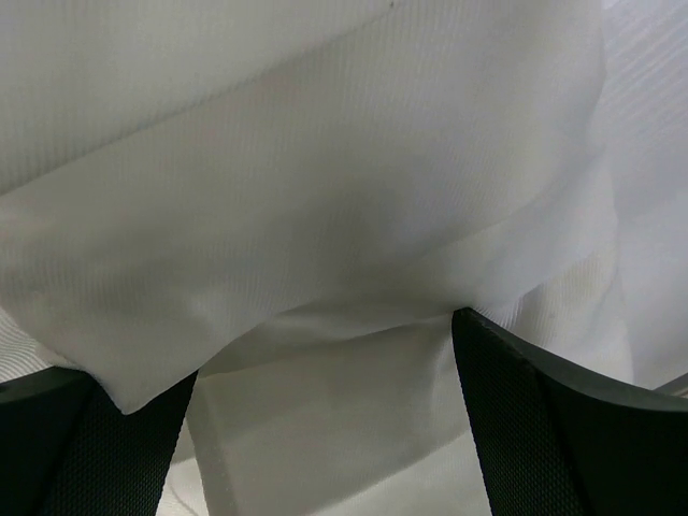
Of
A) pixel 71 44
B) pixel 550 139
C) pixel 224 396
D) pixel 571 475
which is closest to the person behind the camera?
pixel 571 475

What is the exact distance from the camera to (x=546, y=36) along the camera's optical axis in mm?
111

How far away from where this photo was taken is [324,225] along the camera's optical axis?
0.12 m

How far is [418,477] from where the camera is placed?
0.19 metres

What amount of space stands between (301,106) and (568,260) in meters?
0.11

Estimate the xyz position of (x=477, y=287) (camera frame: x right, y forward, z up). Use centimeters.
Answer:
(4.5, 14.1, -0.9)

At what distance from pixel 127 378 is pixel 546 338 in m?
0.14

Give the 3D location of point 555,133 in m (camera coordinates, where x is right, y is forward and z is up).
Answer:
(0.064, 0.126, 0.039)

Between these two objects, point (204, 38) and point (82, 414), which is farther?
point (204, 38)

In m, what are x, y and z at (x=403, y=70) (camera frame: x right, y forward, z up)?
(0.015, 0.108, 0.049)

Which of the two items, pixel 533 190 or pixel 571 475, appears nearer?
pixel 571 475

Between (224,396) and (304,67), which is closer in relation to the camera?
(304,67)

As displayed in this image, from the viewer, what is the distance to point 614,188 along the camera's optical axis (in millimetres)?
151

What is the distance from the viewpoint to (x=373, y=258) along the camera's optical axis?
130 millimetres

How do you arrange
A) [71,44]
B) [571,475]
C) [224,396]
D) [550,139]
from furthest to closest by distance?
1. [224,396]
2. [550,139]
3. [71,44]
4. [571,475]

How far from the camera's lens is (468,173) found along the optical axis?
122mm

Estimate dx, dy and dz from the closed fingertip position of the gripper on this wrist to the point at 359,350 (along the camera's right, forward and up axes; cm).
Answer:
(1.2, 0.6, -1.6)

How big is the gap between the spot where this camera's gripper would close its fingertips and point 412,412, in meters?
0.06

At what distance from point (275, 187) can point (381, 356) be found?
0.08 m

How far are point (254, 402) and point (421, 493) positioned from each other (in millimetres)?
100

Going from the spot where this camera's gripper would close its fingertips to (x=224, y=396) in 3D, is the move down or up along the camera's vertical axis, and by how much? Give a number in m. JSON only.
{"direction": "down", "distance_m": 0.032}

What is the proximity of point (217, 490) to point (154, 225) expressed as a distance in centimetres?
11.3

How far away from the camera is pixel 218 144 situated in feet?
0.36

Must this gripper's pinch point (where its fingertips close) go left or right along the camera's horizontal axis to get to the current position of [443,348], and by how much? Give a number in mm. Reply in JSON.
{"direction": "right", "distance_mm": 43}

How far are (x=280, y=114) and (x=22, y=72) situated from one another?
0.214ft

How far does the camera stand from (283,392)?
15.5cm

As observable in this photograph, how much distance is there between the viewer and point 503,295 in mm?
147
